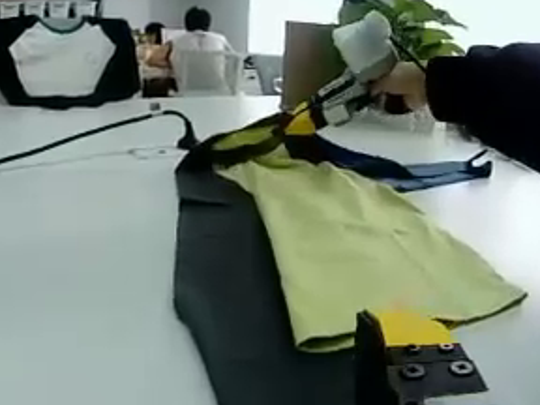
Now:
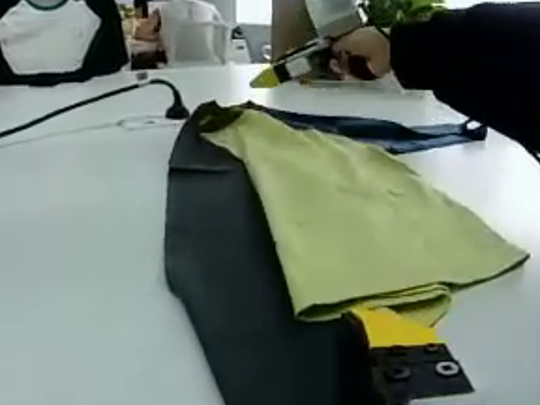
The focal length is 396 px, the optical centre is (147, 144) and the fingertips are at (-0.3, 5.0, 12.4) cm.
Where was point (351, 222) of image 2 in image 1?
[356, 257]
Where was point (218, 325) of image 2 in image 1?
[223, 352]
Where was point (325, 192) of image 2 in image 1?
[332, 227]
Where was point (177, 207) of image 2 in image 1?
[187, 238]
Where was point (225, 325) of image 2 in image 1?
[230, 352]
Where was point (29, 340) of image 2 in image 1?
[34, 359]
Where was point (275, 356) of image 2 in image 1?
[278, 381]
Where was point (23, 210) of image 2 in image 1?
[34, 235]
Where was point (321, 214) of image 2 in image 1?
[327, 249]
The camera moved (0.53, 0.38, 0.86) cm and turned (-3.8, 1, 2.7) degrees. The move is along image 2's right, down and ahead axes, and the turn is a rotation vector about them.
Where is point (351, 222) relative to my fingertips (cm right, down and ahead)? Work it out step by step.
Match in image 1: (356, 257)
Lens distortion: too large to triangulate
Depth by eye ≈ 26.0 cm
Right of the camera ≈ 15.1 cm
Down from the camera ≈ 5.8 cm
From the fingertips = (right, down, depth) − fingertips = (15.1, 5.8, 26.0) − (-0.3, 5.0, 12.4) = (15.4, 0.8, 13.6) cm
Is that point where the fingertips would close? no
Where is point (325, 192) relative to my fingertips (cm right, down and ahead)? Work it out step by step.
Match in image 1: (332, 227)
Lens distortion: too large to triangulate
Depth by eye ≈ 31.1 cm
Right of the camera ≈ 15.1 cm
Down from the camera ≈ 4.1 cm
From the fingertips = (right, down, depth) − fingertips = (15.1, 4.1, 31.1) − (-0.3, 5.0, 12.4) = (15.4, -0.9, 18.7) cm
Is that point where the fingertips would close? no
